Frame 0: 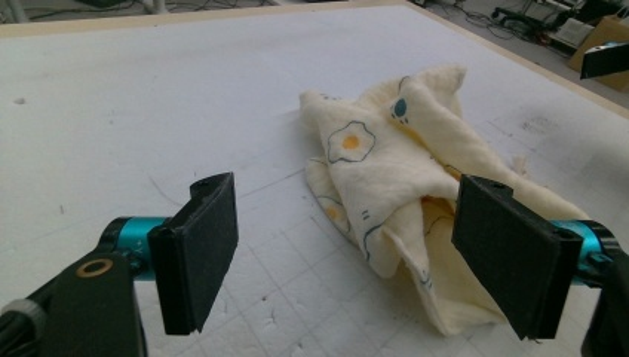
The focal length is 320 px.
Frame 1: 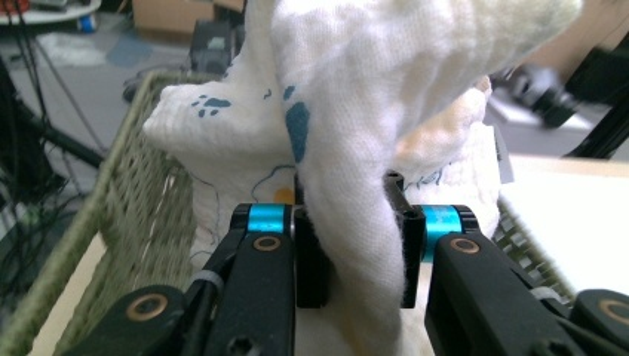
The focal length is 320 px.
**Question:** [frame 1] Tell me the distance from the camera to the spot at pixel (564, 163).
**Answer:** 52.8 cm

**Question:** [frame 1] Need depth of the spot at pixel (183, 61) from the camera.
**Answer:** 205.4 cm

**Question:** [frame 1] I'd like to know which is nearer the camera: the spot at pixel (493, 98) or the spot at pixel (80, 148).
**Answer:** the spot at pixel (80, 148)

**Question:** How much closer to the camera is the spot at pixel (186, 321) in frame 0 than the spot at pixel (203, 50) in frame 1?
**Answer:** 129.6 cm

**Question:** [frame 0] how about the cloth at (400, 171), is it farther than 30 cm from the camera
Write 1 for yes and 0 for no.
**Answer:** 0

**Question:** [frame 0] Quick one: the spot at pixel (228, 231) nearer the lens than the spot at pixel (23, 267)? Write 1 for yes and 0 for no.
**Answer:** 1

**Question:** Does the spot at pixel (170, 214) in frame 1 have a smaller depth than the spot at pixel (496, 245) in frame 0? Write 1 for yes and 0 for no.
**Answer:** 0

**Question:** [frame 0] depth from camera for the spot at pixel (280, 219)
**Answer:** 17.9 cm

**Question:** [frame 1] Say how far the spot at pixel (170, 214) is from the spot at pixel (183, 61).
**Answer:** 204.2 cm

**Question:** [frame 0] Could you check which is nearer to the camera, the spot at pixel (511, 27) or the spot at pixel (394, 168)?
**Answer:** the spot at pixel (394, 168)

